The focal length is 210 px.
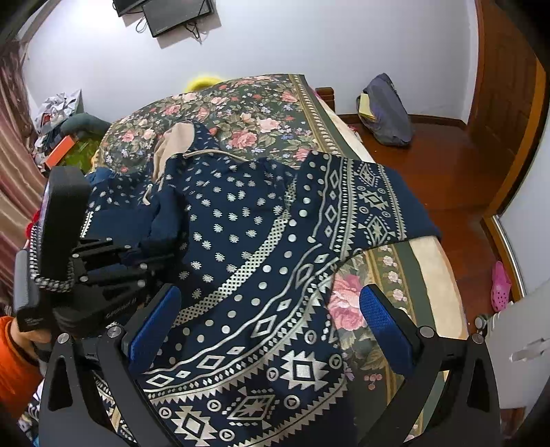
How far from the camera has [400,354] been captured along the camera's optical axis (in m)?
0.06

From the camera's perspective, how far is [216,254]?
0.768 ft

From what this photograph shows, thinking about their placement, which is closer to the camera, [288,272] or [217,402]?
[217,402]

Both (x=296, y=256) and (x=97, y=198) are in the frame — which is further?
(x=97, y=198)

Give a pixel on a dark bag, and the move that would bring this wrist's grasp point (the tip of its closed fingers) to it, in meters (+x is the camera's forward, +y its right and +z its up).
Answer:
[385, 107], offset (0.850, 0.699, 0.753)

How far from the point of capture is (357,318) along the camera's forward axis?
0.523 feet

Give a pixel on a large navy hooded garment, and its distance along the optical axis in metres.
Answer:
(241, 220), 0.253 metres

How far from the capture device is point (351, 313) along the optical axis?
0.539 feet

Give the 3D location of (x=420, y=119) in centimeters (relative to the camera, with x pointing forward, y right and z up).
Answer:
(119.3, 119.6, 84.7)

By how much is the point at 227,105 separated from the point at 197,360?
52.9 centimetres

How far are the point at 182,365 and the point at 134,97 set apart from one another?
5.483 feet

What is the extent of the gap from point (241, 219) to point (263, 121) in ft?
1.06

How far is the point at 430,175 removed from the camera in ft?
3.01

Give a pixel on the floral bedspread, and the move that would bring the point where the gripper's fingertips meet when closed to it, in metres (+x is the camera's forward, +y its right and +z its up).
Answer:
(241, 103), offset (0.342, -0.070, 0.349)

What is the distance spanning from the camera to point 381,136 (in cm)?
108.8

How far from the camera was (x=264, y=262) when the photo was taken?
21.7 cm

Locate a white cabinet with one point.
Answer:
(526,344)

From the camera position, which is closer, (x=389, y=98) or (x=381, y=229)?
(x=381, y=229)

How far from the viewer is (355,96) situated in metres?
1.16

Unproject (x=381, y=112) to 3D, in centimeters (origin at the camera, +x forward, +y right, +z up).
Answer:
(100.6, 67.6, 68.2)

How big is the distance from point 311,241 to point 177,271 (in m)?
0.15

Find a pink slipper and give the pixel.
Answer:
(500, 285)
